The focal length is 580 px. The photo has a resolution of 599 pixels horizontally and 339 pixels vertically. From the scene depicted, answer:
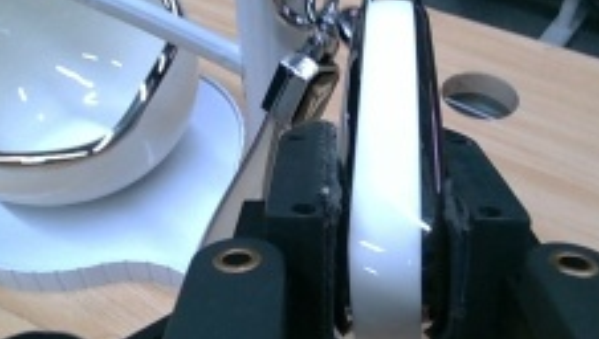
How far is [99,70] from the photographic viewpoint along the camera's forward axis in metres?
0.313

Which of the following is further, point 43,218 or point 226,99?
point 226,99

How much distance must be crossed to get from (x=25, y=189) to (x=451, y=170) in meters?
0.210

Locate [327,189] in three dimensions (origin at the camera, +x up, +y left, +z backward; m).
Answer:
(-0.003, -0.004, -0.085)

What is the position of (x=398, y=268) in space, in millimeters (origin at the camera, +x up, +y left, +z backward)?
(-14, -14, -78)

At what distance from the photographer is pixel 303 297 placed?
80 millimetres

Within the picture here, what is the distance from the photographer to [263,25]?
0.129 meters

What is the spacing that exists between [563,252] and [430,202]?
0.062 ft

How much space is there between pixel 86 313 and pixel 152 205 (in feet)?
0.192

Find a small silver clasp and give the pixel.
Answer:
(295,80)

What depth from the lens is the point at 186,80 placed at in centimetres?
26.5

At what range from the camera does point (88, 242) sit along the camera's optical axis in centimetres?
27.3

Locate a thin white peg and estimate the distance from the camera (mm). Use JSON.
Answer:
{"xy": [141, 17], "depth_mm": 146}

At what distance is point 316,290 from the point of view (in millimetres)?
79

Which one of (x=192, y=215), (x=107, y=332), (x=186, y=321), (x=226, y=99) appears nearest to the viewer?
(x=186, y=321)

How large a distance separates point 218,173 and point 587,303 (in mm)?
251

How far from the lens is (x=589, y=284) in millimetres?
67

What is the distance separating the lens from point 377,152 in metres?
0.089

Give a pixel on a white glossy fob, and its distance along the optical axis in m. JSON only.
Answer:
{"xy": [388, 181], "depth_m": 0.085}
